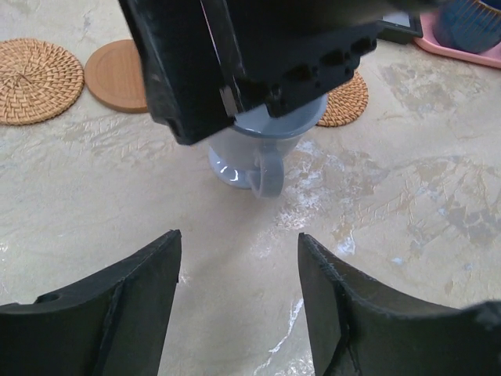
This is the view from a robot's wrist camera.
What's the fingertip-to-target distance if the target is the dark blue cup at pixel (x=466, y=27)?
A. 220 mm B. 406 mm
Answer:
B
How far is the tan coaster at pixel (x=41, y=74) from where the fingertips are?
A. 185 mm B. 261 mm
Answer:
B
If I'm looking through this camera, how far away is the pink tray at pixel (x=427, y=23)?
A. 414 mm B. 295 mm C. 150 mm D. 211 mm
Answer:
A
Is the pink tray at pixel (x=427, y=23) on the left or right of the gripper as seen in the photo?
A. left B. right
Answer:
B
